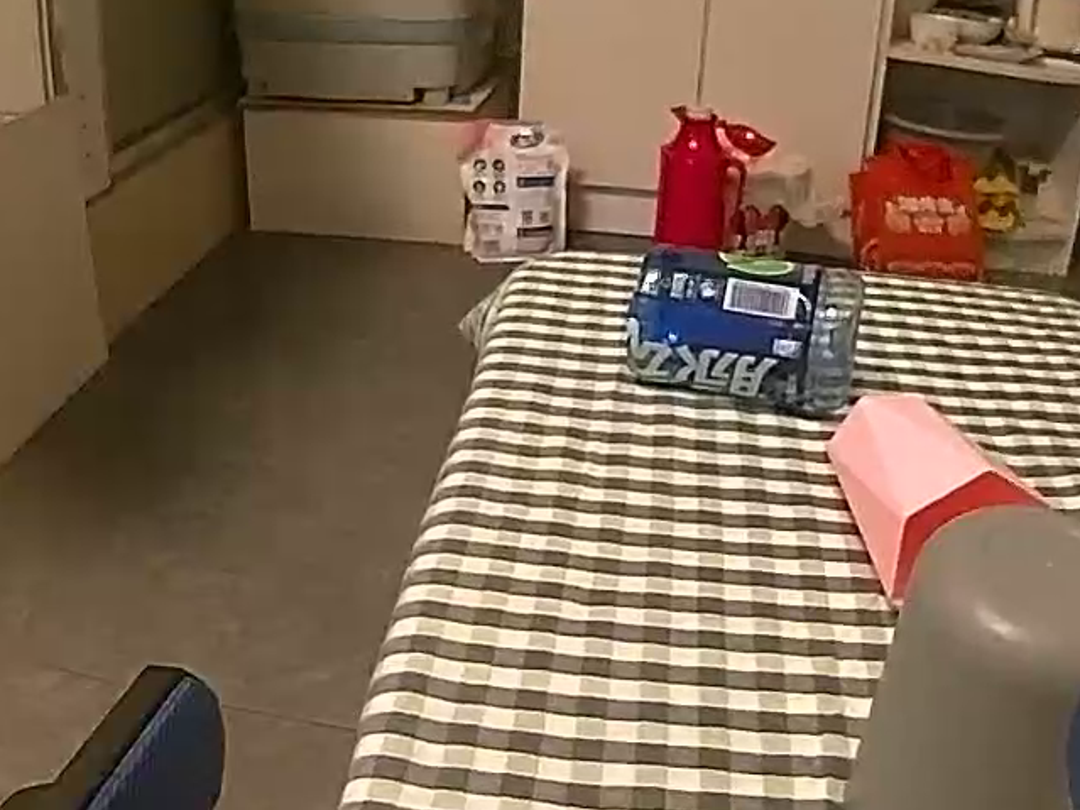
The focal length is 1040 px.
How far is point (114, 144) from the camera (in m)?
1.57
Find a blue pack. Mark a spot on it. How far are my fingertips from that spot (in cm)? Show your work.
Where the fingertips would meet: at (640, 657), depth ≈ 13.1 cm
Blue pack: at (751, 330), depth ≈ 49.1 cm
Ahead = object depth − fingertip depth = 49.1 − 13.1 = 36.0 cm
Right of the fingertips ≈ 5.2 cm
Down from the fingertips ≈ -6.1 cm
Total distance = √(ahead² + right² + down²) = √(36.0² + 5.2² + (-6.1)²) = 36.9 cm
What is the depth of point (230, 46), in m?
1.94
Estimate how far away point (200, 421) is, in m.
1.40
